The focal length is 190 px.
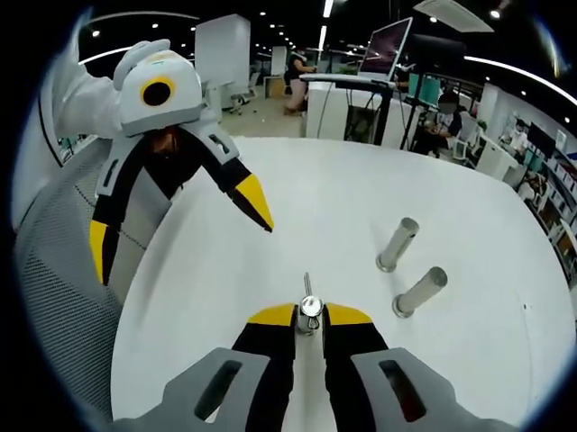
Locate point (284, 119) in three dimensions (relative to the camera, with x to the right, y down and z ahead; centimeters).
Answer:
(-28.4, -182.5, 311.0)

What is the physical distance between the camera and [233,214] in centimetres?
24.6

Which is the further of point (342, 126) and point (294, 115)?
point (294, 115)

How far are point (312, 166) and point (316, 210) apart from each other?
121 mm

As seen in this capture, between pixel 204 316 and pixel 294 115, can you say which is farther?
pixel 294 115

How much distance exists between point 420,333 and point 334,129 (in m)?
2.00

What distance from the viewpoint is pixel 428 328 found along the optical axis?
0.457 ft

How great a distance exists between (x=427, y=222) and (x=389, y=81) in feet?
1.33

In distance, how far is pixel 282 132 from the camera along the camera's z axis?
257.4cm

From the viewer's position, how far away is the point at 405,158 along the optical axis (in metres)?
0.42

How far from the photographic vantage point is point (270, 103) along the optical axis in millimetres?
4244

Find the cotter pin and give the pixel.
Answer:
[307,283]

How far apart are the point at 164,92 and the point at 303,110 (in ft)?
12.41

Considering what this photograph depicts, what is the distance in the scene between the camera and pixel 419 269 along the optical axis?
19.3 centimetres

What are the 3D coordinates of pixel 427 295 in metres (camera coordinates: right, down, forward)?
(0.104, 0.062, 0.123)

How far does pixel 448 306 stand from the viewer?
0.505 feet

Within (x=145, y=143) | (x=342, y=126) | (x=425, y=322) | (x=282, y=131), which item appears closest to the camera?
(x=145, y=143)

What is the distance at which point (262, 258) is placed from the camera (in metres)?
0.20
